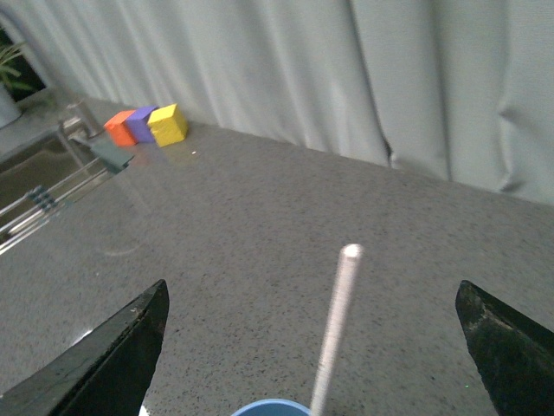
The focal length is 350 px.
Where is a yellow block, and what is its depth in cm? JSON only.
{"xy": [168, 125], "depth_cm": 73.1}
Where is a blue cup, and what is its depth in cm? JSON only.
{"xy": [272, 403], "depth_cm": 19.1}
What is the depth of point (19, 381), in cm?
39.7
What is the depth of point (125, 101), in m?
1.05
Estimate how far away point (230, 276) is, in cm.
42.6
